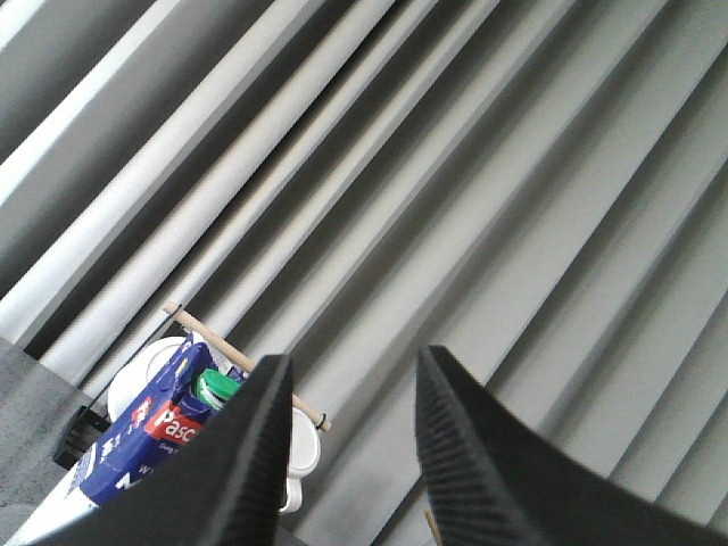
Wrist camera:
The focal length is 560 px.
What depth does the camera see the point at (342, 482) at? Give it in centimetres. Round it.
~86 centimetres
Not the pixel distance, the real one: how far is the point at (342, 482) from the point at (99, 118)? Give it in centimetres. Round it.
~63 centimetres
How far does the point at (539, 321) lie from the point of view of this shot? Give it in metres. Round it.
~0.96 metres
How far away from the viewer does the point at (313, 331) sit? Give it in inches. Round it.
~34 inches
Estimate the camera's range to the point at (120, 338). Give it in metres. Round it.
~0.75 metres
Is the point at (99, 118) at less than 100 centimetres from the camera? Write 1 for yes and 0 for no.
1
